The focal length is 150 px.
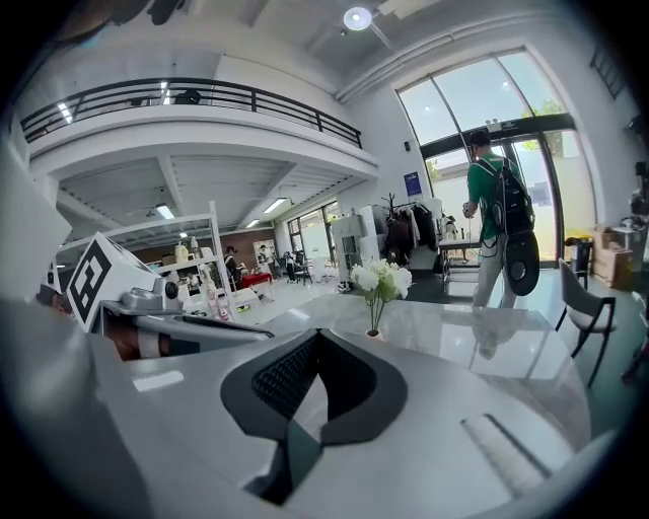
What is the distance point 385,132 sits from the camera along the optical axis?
287.3 cm

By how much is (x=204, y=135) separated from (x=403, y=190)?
3.52m

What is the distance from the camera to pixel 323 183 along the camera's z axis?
401.5cm

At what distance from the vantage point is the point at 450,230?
218.6cm

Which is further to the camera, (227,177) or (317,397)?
(227,177)

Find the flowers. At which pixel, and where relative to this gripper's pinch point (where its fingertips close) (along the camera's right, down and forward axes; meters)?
[380,279], offset (0.132, -0.003, 0.210)

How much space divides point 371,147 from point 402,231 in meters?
2.40

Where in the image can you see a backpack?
[497,219]

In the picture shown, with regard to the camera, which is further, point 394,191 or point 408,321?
point 394,191

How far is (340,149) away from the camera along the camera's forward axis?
241.4 cm

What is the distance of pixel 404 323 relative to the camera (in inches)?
20.86

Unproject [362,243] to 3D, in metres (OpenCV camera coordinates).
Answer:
(0.882, -0.269, 3.326)

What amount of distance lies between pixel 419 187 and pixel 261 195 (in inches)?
145.18

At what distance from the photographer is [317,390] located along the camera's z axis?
12.52 inches

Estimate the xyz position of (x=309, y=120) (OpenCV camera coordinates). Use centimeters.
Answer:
(-24.3, -258.6, 235.7)

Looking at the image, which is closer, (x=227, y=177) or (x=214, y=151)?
(x=214, y=151)

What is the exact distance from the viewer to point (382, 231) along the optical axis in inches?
131.53

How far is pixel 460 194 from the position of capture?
233.4 cm

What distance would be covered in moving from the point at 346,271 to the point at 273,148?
3061 millimetres
